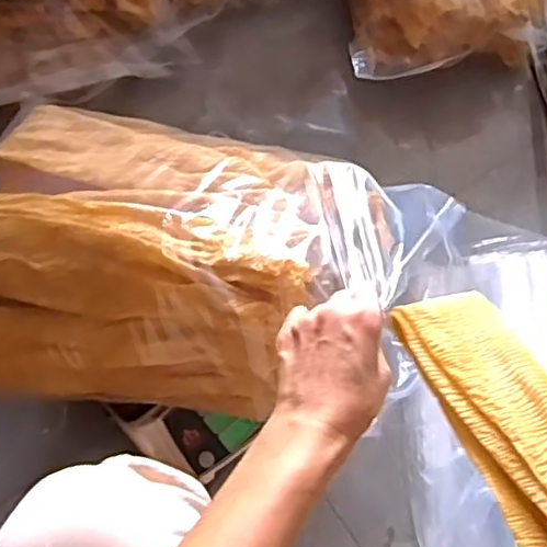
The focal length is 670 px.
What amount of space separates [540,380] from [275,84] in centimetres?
84.3

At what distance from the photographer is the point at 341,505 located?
823mm

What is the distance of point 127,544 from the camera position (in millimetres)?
423

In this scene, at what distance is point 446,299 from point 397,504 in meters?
0.354

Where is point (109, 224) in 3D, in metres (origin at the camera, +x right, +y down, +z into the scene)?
(-0.137, -0.042, 0.585)

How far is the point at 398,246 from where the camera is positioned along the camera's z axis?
0.538 meters

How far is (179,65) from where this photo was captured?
1054mm

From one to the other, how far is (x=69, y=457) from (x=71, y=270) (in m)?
0.465

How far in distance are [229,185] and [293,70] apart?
651mm

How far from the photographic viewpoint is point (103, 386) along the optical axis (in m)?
0.652

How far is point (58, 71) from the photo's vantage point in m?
0.998

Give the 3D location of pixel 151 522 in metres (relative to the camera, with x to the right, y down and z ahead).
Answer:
(-0.076, 0.160, 0.441)

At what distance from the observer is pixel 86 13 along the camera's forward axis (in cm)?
98.2

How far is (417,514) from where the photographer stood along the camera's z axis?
80.3 centimetres

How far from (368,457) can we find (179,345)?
36.3 centimetres

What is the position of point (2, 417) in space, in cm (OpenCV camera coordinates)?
(-34.6, 18.5, 90.2)

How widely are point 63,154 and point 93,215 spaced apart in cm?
11.3

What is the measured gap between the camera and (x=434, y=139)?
1059 mm
